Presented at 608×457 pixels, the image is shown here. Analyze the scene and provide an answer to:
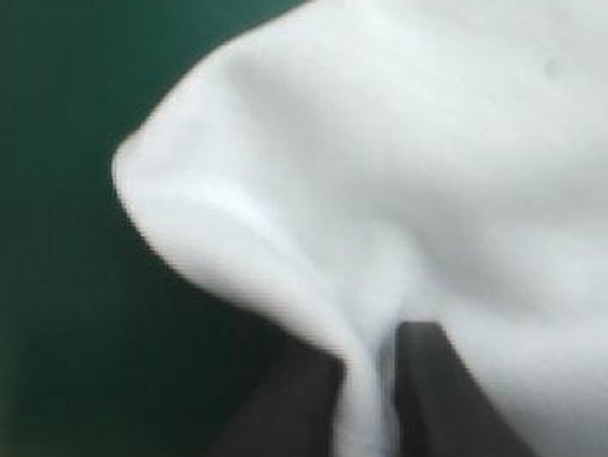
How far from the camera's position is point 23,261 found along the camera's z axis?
0.125 m

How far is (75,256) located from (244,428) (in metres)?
0.046

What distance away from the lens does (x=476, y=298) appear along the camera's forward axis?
12.0 cm

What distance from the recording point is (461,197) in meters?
0.117

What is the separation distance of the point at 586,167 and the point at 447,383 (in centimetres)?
3.9

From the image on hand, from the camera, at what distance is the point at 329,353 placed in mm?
107

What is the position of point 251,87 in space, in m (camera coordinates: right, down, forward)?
(-0.007, -0.020, 0.119)

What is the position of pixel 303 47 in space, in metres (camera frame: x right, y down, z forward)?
(0.000, -0.025, 0.117)

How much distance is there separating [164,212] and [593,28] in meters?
0.065

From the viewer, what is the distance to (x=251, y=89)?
4.67 inches

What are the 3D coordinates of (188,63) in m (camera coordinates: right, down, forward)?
(-0.016, -0.023, 0.122)

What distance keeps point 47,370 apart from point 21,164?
0.029 meters

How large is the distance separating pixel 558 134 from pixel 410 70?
22 millimetres

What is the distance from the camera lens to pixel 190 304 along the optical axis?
12.4 cm

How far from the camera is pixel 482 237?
0.118m

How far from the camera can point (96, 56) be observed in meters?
0.122

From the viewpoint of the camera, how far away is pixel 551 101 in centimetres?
11.7

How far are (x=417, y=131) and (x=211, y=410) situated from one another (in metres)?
0.049
